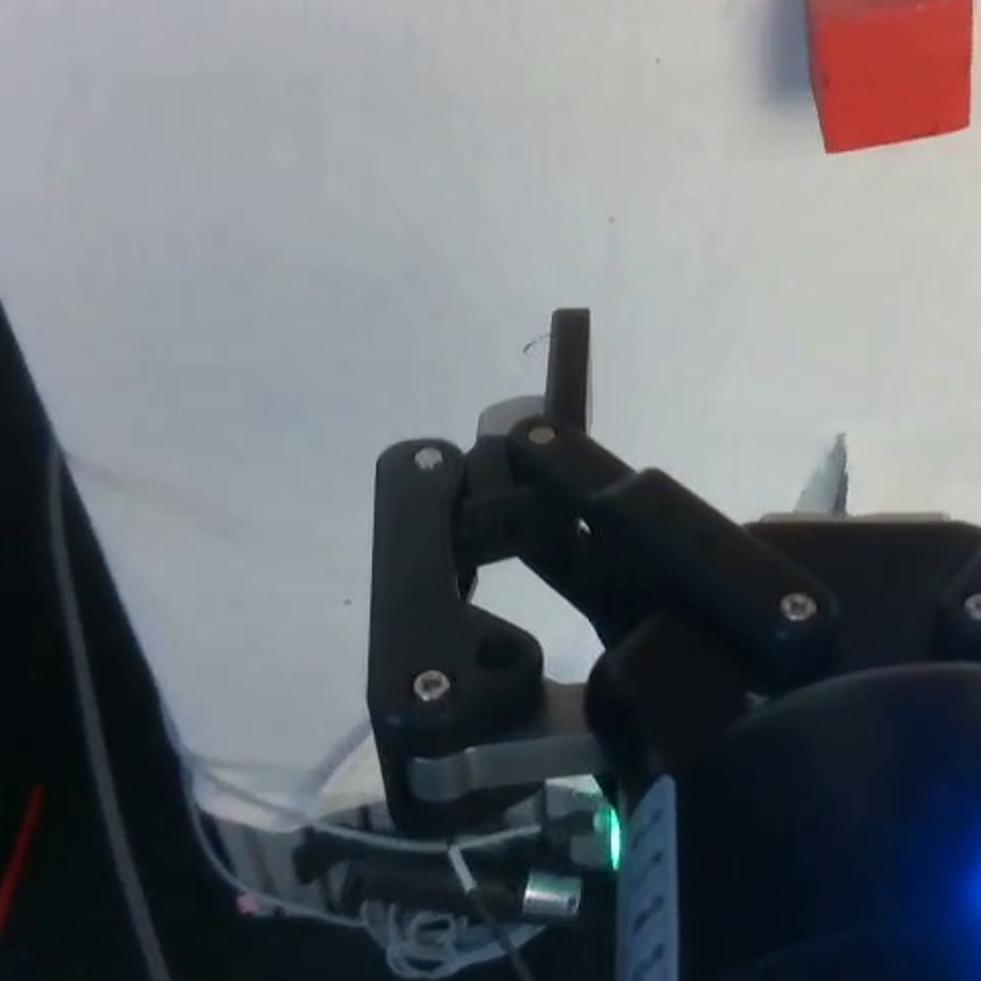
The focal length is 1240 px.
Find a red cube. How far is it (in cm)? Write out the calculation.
Position in the image: (888, 60)
Edges: (812, 76), (969, 76)
Apparent size = 969 - 812 = 157 px
True size ≈ 5.2 cm
Distance = focal length × true size / apparent size = 1240 × 5.2 / 157 = 41.1 cm
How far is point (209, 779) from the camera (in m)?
0.83
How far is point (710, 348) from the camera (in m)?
0.56
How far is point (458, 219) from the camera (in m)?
0.51
